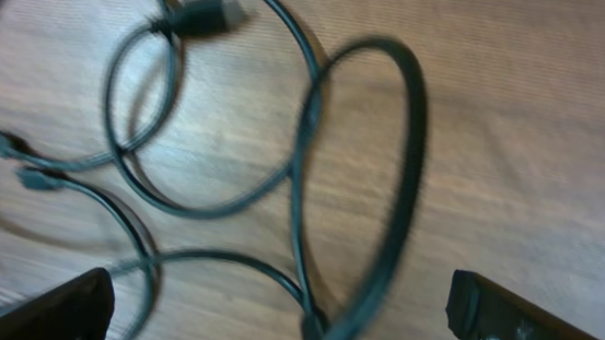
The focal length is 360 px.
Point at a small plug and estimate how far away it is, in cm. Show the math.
Location: (38, 179)
Edges: (16, 175), (63, 184)
Size in pixels = √((63 - 16)² + (184 - 175)²) = 48 px
True size ≈ 3.0 cm
Distance = focal length × true size / size in pixels = 360 × 3.0 / 48 = 22.5 cm
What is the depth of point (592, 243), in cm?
17.4
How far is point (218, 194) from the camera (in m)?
0.208
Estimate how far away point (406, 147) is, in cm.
19.0
